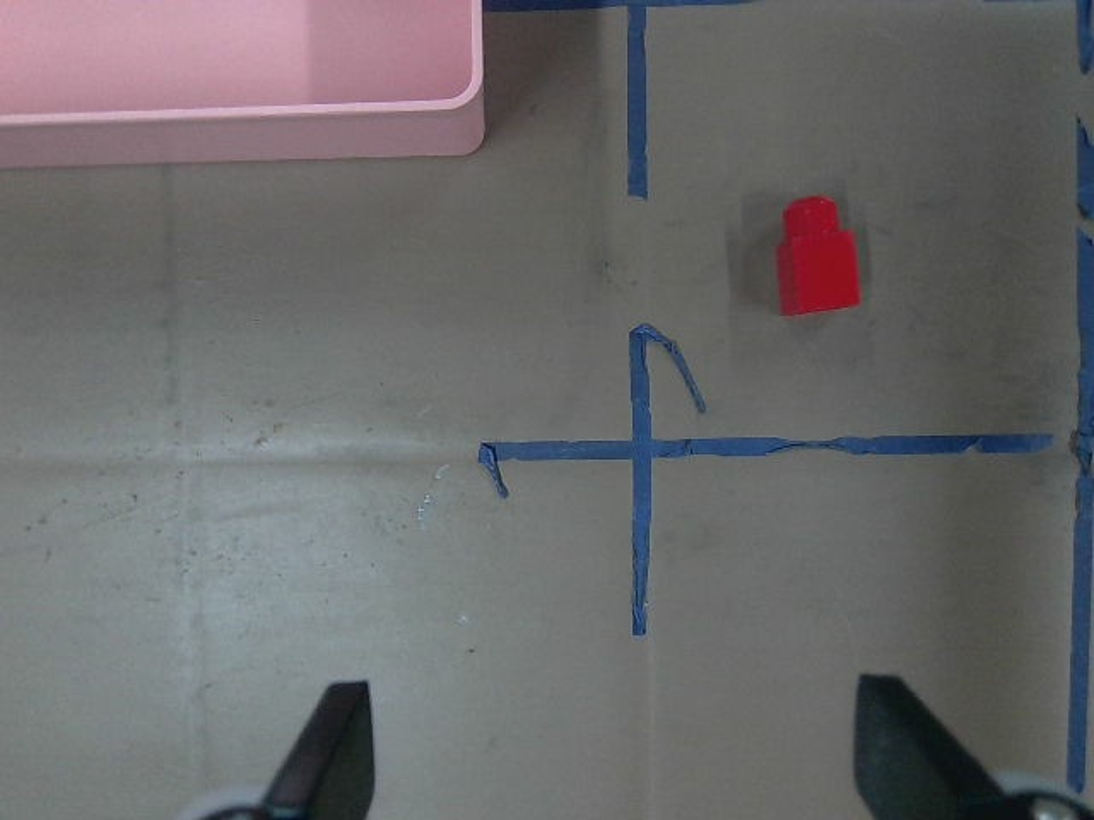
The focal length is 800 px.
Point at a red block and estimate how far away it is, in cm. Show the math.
Position in the image: (817, 257)
Opposite edges: (811, 197), (821, 309)
Size in the image = sqrt((821 - 811)^2 + (309 - 197)^2) = 112 px
Actual size ≈ 5.8 cm
Depth = focal length * actual size / size in the image = 800 * 5.8 / 112 = 41.4 cm
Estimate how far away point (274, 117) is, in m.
0.343
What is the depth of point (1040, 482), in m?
0.430
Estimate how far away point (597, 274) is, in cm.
42.7
